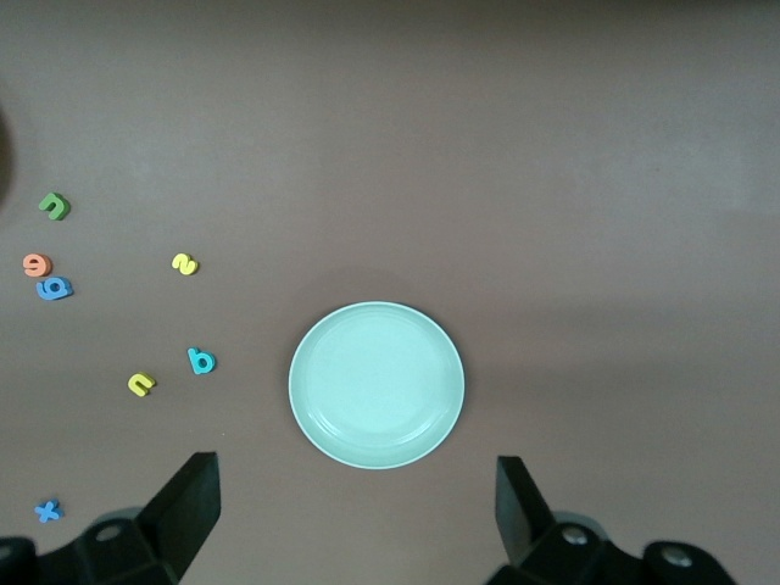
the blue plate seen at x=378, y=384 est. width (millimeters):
198
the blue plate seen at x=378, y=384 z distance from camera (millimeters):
553
